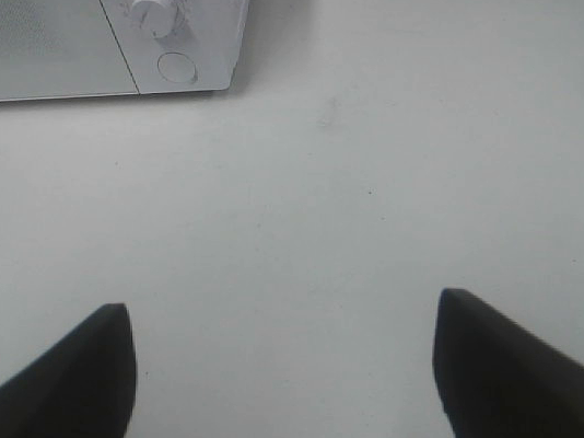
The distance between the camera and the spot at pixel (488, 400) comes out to 4 inches.
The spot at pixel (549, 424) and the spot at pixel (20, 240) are 17 inches apart.
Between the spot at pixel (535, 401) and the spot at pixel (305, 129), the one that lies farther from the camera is the spot at pixel (305, 129).
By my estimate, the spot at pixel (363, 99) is 20 inches from the camera.
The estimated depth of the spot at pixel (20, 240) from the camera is 17 inches.
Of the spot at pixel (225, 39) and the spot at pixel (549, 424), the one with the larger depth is the spot at pixel (225, 39).
